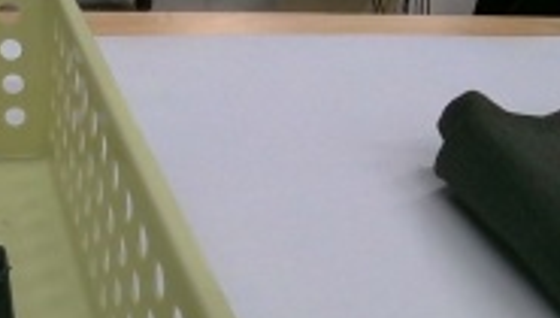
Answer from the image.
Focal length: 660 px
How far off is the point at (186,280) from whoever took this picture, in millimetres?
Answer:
140 millimetres
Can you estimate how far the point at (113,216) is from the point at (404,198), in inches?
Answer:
7.2 inches
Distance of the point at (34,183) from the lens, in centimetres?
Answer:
28.7 centimetres
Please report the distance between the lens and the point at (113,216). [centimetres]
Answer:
19.2 centimetres
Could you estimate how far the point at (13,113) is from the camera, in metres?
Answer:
0.293 metres
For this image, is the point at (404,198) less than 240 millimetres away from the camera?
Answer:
no
